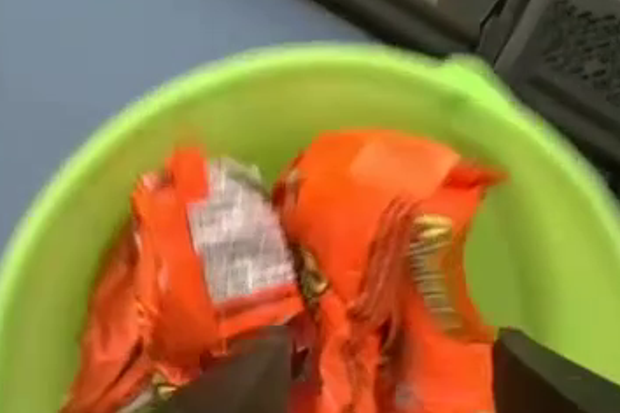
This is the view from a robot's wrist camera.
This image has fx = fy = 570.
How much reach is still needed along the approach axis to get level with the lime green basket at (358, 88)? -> Roughly 1.3 inches.
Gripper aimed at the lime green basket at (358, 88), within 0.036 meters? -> No.
